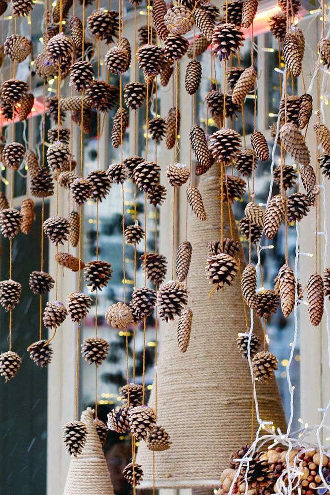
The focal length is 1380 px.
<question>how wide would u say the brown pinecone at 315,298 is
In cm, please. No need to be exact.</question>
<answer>approximately 3 cm</answer>
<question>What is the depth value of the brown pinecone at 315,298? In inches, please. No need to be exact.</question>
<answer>approximately 95 in</answer>
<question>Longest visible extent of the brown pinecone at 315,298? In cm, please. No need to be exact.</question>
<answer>approximately 9 cm</answer>
